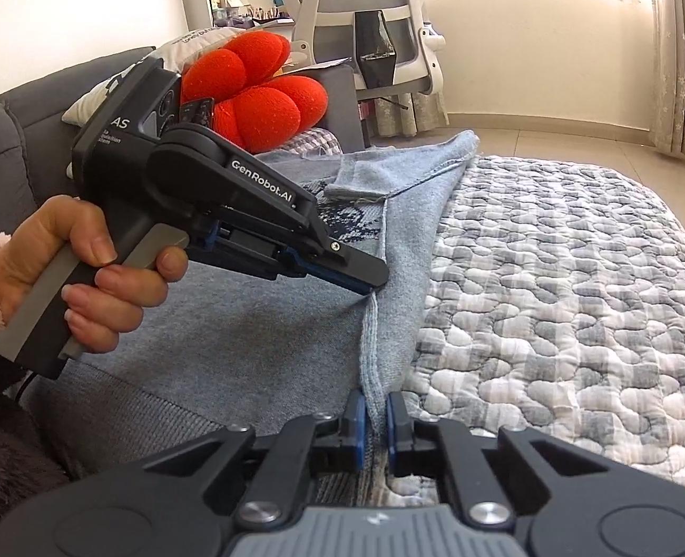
State how much farther from the camera the surface at (x=342, y=287) is than the surface at (x=55, y=222). A rough figure will do.
10 cm
If I'm looking through this camera, how far away is the surface at (x=305, y=411)? A rough figure will do.
17 cm
Find which of the surface at (x=389, y=12) and the surface at (x=134, y=447) lies farther from the camera.
The surface at (x=389, y=12)
What distance is the surface at (x=492, y=256) from the camera at? A rough figure will do.
26 cm
What is the distance between the surface at (x=134, y=447) and the surface at (x=389, y=12), measured point to point? A rough figure will do.
126 cm
How much distance separates the camera from the surface at (x=447, y=240)? A rough figure will do.
30 cm
